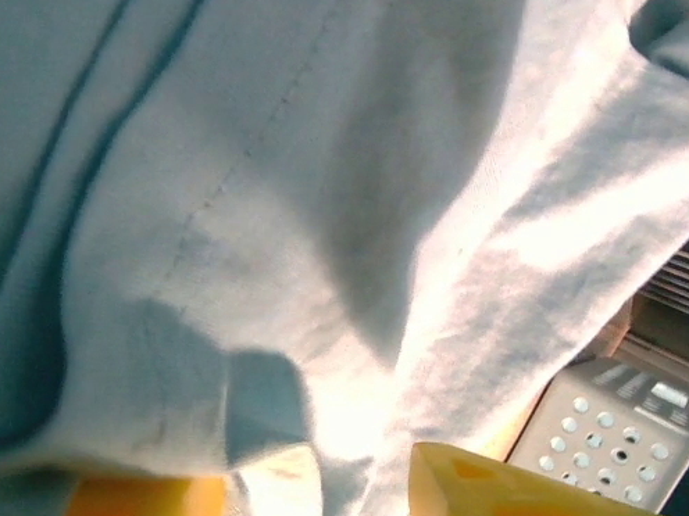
I'm trying to tell which is farther from the camera, point (553, 142) or point (241, 28). Answer: Point (553, 142)
how far is it point (241, 28) to point (553, 142)
Give it in centimetres. Spell it out. Answer: Ten centimetres
Tell me which of point (566, 237) and point (688, 386) is more distant from the lens. Answer: Point (688, 386)
Estimate the distance between the camera and point (289, 491). Give it in centimetres. Spell it out. Answer: Eleven centimetres
